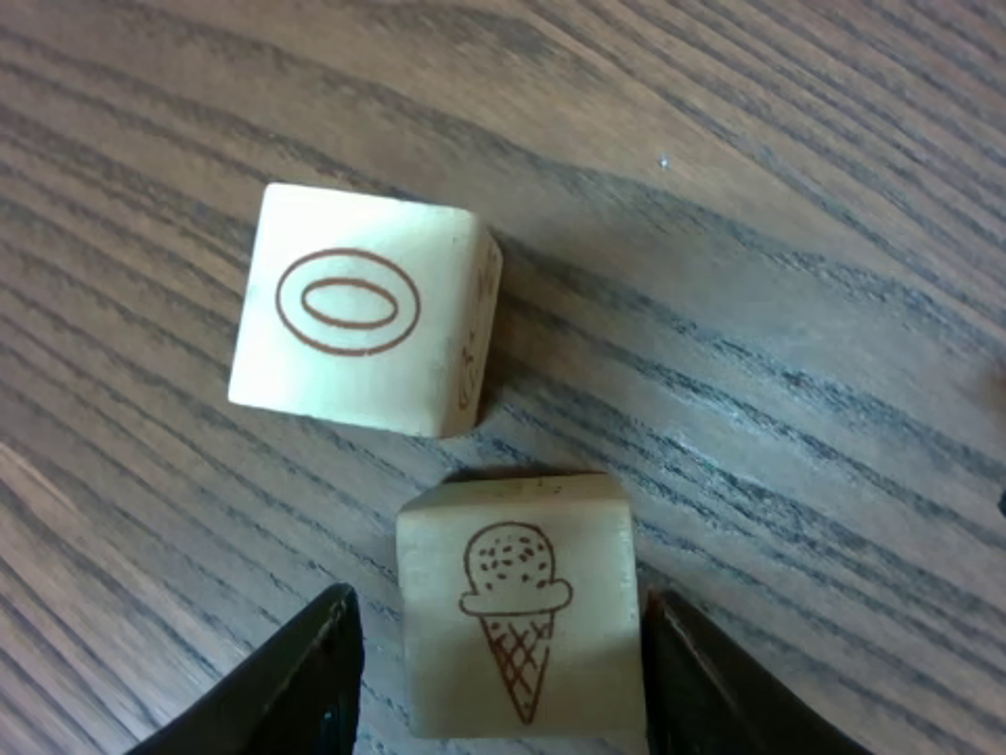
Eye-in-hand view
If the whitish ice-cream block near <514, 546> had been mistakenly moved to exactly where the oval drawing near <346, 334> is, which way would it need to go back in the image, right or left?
Right
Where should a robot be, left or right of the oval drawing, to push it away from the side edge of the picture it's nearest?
Left
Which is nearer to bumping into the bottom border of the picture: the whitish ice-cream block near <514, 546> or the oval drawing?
The whitish ice-cream block
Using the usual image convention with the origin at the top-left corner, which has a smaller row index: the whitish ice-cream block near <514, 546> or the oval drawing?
The oval drawing
